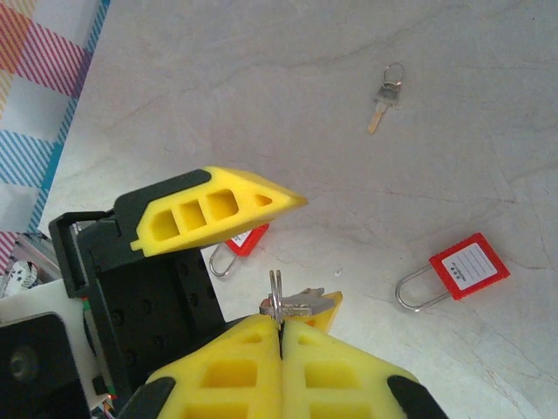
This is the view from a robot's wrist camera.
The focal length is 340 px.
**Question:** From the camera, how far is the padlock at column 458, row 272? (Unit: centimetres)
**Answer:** Around 27.2 centimeters.

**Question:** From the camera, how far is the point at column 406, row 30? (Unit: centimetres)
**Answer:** Around 32.9 centimeters.

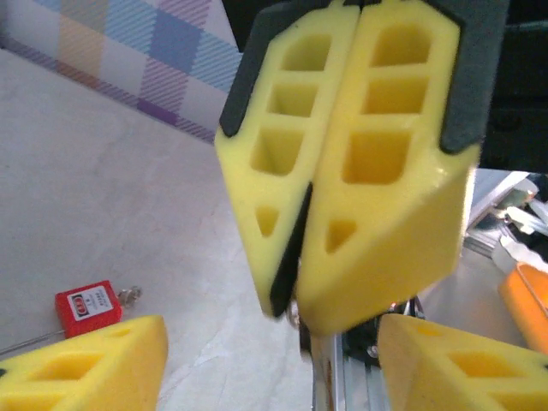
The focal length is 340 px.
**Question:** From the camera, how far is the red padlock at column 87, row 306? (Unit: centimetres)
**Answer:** Around 29.2 centimeters.

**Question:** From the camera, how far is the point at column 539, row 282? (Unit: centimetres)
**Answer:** Around 62.2 centimeters.

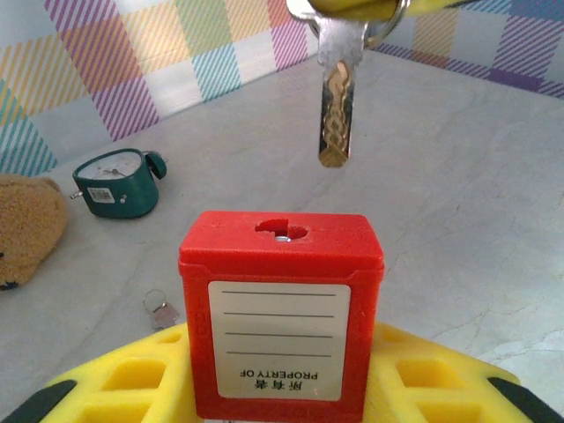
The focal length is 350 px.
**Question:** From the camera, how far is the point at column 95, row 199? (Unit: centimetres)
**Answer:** Around 39.9 centimeters.

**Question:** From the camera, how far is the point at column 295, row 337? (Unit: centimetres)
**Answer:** Around 6.8 centimeters.

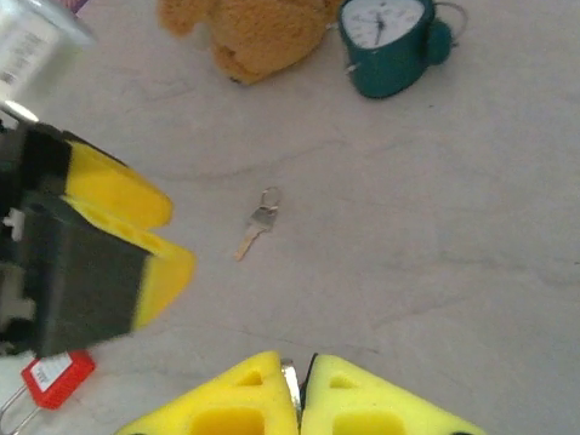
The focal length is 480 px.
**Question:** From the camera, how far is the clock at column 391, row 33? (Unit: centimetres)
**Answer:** Around 38.8 centimeters.

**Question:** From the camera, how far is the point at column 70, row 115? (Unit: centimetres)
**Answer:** Around 57.9 centimeters.

